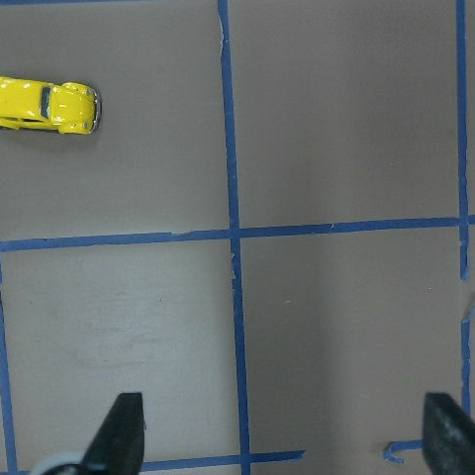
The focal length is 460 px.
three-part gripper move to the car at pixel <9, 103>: Left: 23 centimetres / up: 16 centimetres / forward: 28 centimetres
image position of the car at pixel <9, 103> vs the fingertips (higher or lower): Higher
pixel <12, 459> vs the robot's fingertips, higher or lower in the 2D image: Lower
